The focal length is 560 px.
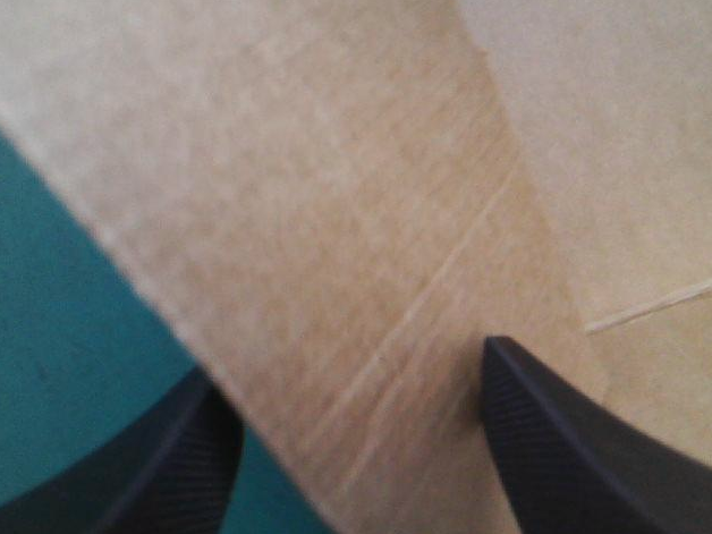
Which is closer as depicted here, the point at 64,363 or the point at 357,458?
the point at 357,458

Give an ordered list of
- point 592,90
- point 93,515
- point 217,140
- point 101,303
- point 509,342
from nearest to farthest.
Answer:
point 93,515
point 217,140
point 509,342
point 592,90
point 101,303

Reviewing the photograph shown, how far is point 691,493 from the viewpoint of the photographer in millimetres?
65

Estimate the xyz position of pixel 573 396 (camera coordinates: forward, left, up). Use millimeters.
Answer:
(92, -35, -21)

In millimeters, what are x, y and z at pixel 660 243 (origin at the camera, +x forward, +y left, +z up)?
(195, -105, 8)

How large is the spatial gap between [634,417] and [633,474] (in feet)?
0.521

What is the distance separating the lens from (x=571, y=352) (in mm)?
185

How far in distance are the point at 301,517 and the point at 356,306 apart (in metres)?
0.165

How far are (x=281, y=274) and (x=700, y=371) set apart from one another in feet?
0.567

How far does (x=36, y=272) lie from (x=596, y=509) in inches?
9.43

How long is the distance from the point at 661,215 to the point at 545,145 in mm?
46

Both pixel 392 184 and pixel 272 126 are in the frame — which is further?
pixel 392 184

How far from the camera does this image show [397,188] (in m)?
0.125

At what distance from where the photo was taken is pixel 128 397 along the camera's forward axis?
244 millimetres

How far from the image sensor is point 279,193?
0.099 meters

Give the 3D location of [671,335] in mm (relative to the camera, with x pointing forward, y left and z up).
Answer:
(200, -111, -24)

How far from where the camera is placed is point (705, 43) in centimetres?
18.0

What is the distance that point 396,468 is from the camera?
11.2cm

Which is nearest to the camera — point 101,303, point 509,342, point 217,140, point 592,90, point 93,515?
point 93,515

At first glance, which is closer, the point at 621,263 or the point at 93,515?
the point at 93,515

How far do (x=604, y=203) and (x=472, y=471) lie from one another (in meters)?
0.112

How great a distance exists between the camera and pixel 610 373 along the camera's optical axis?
8.14 inches

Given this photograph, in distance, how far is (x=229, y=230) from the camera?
0.297ft
